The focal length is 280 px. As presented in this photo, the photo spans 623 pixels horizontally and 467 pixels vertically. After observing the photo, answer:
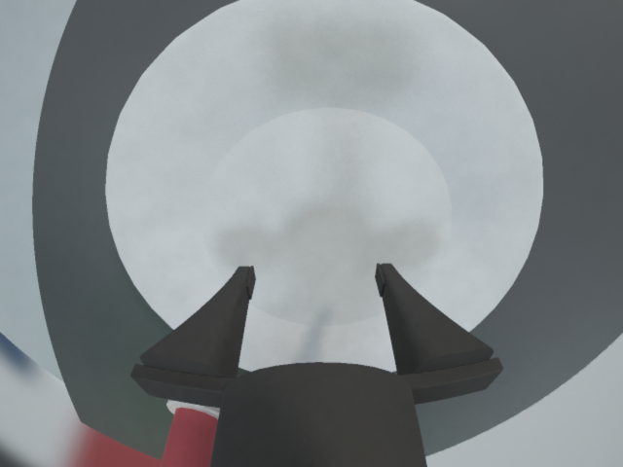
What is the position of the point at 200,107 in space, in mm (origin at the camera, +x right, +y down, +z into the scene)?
(-52, -59, 113)

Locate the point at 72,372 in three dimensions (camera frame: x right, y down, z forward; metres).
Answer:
(-0.431, 0.250, 0.324)

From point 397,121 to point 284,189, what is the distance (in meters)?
0.067

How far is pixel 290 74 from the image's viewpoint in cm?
10.9

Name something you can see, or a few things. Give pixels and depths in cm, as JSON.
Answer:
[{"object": "plate", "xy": [324, 173], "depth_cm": 13.9}]

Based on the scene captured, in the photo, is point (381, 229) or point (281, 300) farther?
point (281, 300)

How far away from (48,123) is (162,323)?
19.0 cm

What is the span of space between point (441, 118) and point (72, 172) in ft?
0.757

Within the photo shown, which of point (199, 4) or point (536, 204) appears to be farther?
point (536, 204)

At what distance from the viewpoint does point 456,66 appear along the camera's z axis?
96 millimetres

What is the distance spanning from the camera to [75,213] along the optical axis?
157mm

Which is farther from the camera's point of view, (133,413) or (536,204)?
(133,413)

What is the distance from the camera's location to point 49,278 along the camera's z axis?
0.197 metres

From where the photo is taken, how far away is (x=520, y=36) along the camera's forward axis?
0.309 ft

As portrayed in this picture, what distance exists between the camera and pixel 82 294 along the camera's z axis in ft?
0.668

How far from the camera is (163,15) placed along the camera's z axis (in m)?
0.096

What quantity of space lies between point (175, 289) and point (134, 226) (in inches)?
2.08

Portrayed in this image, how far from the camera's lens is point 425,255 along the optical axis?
166mm
